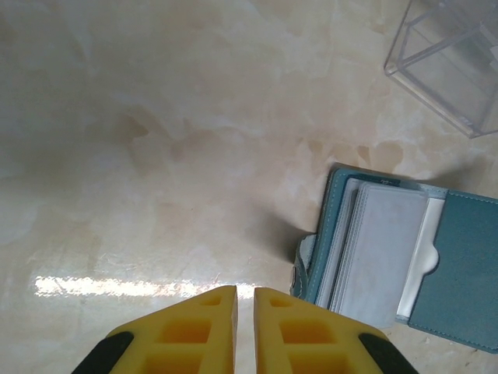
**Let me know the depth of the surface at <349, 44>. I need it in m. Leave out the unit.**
0.166

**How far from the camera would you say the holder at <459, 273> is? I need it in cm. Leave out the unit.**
20.9

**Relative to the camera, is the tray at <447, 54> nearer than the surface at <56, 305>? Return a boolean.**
false

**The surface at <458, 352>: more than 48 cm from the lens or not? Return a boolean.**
false

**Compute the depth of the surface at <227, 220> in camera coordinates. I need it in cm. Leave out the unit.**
15.9

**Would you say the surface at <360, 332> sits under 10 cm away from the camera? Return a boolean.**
true

